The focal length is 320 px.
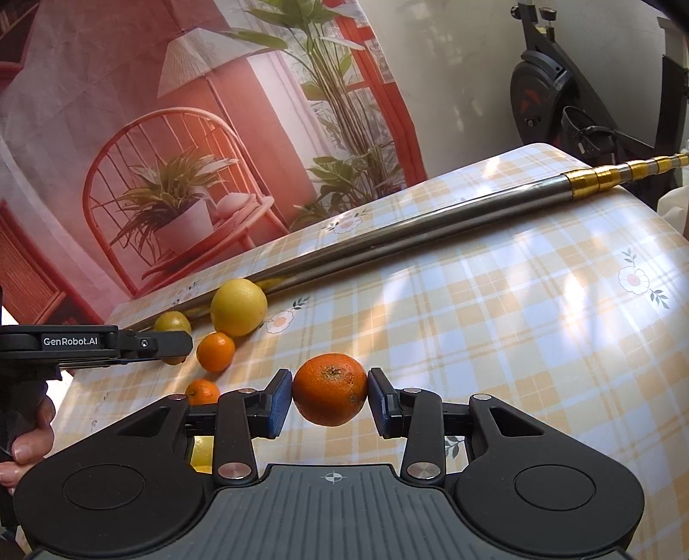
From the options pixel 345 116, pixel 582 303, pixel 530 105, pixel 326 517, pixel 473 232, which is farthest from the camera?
pixel 530 105

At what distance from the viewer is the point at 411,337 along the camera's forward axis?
235 millimetres

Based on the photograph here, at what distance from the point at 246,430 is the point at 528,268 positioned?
24.3 cm

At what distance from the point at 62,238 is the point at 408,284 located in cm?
73.0

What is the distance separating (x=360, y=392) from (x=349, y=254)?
0.200m

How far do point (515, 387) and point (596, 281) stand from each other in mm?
114

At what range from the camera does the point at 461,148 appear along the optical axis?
1.183 metres

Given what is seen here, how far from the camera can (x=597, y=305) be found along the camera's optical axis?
17.0 centimetres

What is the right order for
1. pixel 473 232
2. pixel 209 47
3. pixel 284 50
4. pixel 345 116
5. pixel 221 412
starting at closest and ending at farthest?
pixel 221 412 < pixel 473 232 < pixel 209 47 < pixel 284 50 < pixel 345 116

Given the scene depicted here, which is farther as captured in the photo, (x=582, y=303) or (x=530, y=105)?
(x=530, y=105)

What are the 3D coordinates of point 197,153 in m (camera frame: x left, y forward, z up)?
(0.296, 0.619, 0.329)

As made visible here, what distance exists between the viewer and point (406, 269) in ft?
0.951

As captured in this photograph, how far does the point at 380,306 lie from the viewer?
271 millimetres

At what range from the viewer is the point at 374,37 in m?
0.673

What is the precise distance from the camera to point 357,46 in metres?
0.666

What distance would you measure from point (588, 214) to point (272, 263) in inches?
14.89

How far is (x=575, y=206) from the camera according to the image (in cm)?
24.2

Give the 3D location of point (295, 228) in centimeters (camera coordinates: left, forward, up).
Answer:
(9.1, 83.1, 19.0)

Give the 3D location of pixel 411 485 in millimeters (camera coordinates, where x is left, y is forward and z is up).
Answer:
(-16, 53, -35)

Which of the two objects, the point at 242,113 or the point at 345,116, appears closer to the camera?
the point at 242,113

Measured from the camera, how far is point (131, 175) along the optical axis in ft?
1.850

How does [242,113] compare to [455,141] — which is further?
[455,141]

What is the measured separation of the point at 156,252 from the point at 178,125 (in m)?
0.297
